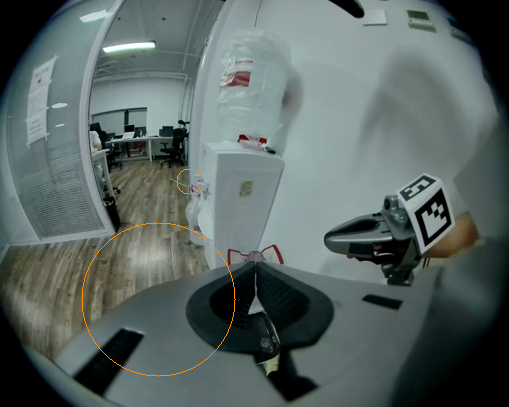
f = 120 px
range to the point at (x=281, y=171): 49.6 cm
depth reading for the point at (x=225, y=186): 39.5 cm
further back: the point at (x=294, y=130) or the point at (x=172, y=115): the point at (x=172, y=115)
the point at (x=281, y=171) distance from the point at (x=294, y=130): 17.6 cm
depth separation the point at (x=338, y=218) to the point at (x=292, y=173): 12.9 cm
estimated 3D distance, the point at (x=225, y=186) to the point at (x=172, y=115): 447.7 cm
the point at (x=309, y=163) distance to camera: 38.9 cm
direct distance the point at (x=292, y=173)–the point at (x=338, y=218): 23.5 cm
